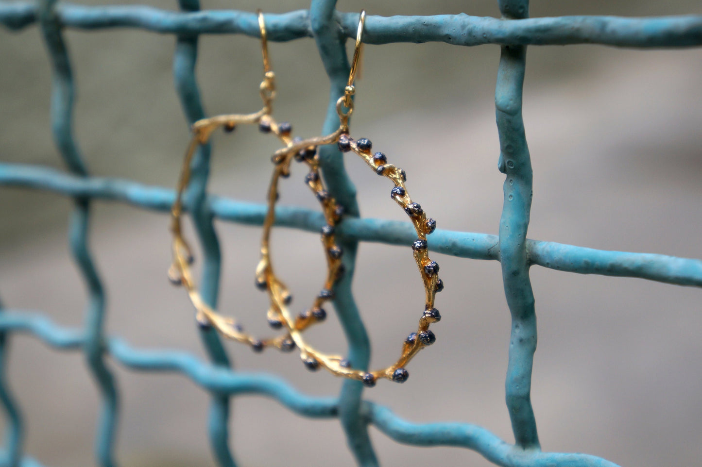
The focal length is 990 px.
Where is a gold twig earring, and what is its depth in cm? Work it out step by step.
Pixel: (329, 241)
Endpoints: (360, 16), (374, 383)
Size in pixels = √((374 - 360)² + (383 - 16)²) = 367 px
Actual size ≈ 5.8 cm
Distance from the camera = focal length · actual size / size in pixels = 990 · 5.8 / 367 = 15.6 cm
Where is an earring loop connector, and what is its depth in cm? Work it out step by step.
Pixel: (353, 72)
Endpoints: (342, 123), (364, 9)
Size in pixels = √((364 - 342)² + (123 - 9)²) = 116 px
Actual size ≈ 1.8 cm
Distance from the camera = focal length · actual size / size in pixels = 990 · 1.8 / 116 = 15.4 cm
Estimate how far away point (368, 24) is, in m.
0.15
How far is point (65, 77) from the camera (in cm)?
19.9
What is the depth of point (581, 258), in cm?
14.0
